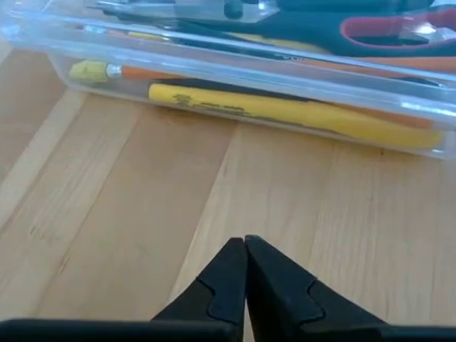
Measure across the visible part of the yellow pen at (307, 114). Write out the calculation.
True size ≈ 12.9 cm
Endpoints: (151, 85), (441, 140)
Apparent size = √((441 − 151)² + (140 − 85)²) = 295 px
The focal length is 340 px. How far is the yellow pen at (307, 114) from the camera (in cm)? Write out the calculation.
Depth = focal length × true size / apparent size = 340 × 12.9 / 295 = 14.9 cm
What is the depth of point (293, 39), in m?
0.149
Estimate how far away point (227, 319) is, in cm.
5.9
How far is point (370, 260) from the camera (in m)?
0.132
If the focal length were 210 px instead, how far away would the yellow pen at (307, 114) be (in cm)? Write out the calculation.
Depth = focal length × true size / apparent size = 210 × 12.9 / 295 = 9.2 cm
